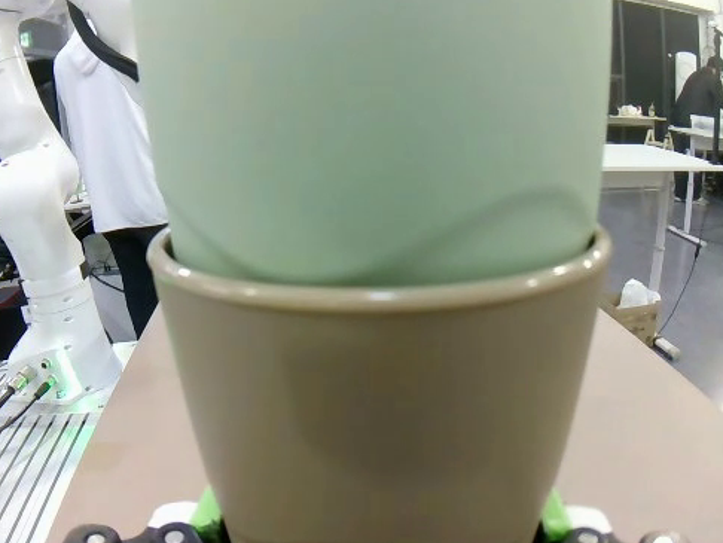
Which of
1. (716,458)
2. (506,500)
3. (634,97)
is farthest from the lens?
(634,97)

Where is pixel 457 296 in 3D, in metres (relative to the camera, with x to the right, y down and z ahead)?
(0.012, 0.003, 0.066)

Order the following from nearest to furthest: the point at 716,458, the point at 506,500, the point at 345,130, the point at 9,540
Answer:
the point at 345,130 < the point at 506,500 < the point at 716,458 < the point at 9,540

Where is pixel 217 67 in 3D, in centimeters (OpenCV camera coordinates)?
(-1.8, -2.6, 6.3)

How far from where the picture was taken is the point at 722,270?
8.210 ft

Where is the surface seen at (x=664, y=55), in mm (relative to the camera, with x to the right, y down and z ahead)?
(3153, -2249, 4731)

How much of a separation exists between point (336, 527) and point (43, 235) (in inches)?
31.45

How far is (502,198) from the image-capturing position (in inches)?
2.65

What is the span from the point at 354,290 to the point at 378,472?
0.028 m

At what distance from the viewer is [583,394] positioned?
42.3 centimetres

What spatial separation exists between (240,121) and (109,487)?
452 millimetres

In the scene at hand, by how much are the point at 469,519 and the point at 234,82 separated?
0.244 ft

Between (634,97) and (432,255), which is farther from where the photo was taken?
(634,97)

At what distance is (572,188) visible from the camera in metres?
0.071

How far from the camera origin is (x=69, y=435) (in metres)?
0.726

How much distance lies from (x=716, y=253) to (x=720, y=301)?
26.54 inches

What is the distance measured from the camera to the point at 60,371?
2.566 ft

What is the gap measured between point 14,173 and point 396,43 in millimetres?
788

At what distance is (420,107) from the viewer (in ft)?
0.201

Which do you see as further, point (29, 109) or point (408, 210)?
point (29, 109)

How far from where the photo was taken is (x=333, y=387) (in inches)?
2.75

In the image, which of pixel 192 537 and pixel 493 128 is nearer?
pixel 493 128

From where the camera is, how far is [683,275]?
8.344ft
